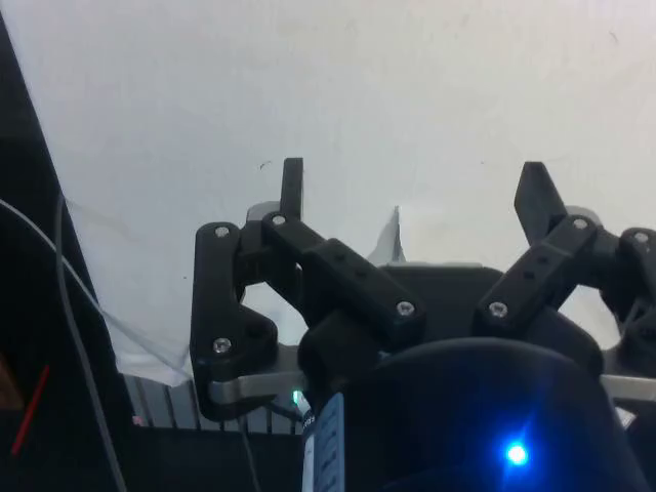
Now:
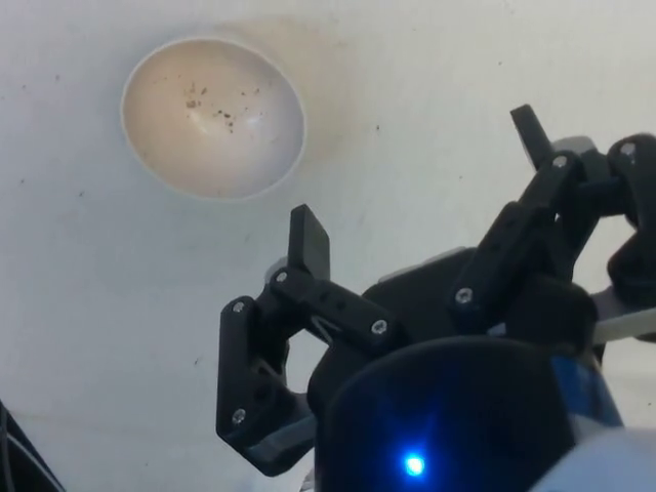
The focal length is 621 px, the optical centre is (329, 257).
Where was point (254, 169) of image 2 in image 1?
out of view
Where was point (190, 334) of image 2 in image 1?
[265, 131]
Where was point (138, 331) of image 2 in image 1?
[216, 119]
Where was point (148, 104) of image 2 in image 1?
out of view
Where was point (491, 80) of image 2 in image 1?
out of view
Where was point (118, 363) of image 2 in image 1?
[187, 154]
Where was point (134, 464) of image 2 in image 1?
[173, 276]
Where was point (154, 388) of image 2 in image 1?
[214, 190]
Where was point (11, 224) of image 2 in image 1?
out of view
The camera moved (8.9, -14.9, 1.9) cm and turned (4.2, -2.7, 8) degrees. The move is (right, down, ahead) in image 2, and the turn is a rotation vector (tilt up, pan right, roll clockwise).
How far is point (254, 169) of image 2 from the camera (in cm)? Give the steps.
Same point in image 1: out of view, so can't triangulate
Estimated depth ≈ 45.2 cm
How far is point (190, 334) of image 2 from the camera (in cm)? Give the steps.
Same point in image 1: (265, 131)
Lens distortion: small
With the camera's turn undone = (265, 131) rotated by (-4.2, 2.7, -8) degrees = (281, 186)
Disparity in y = 186 − 334 = -148 px
Pixels from centre = 186 − 257 = -71 px
Depth = (focal length × move down − pixels from centre × move ahead) / disparity = (621 × (-14.9) − (-71) × 1.9) / (-148) = (-9252.9 − (-134.9)) / (-148) = -9118 / (-148) = 61.6 cm
